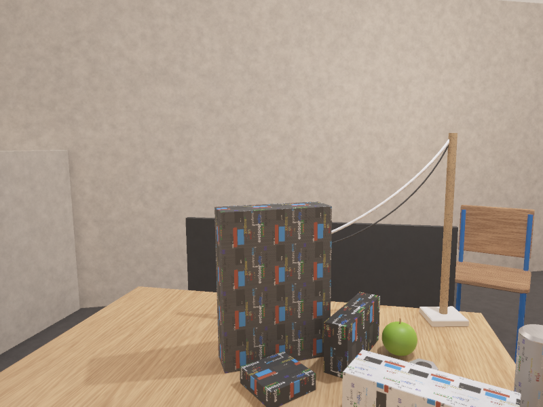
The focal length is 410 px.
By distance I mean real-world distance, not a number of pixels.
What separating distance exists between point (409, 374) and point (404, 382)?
2.0 centimetres

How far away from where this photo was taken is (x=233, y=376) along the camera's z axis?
0.656 meters

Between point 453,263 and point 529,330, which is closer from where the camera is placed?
point 529,330

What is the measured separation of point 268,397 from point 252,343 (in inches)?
4.40

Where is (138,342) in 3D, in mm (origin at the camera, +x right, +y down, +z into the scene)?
(-250, 263, 772)

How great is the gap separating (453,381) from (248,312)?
12.16 inches

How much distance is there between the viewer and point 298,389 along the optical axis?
597 millimetres

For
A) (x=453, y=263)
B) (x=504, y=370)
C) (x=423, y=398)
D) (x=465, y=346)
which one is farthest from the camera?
(x=453, y=263)

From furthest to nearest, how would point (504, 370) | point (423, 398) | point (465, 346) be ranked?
1. point (465, 346)
2. point (504, 370)
3. point (423, 398)

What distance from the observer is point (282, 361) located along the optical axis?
2.122ft

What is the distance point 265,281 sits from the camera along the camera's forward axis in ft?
2.180

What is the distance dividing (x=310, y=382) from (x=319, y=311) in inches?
4.92

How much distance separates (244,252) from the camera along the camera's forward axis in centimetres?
64.7

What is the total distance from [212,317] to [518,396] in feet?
1.895

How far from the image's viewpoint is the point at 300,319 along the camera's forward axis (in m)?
0.692

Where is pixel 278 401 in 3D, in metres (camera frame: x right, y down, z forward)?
(0.010, 0.279, 0.578)

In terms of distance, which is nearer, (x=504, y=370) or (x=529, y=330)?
(x=529, y=330)

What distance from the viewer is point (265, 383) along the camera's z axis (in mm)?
588

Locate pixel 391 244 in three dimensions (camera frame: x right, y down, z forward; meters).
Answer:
(0.365, 0.124, 1.239)

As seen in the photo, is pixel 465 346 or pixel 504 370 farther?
pixel 465 346

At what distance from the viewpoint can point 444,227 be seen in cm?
83.2

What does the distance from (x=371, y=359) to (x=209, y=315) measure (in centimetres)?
42.4

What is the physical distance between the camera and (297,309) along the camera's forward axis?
2.258 ft
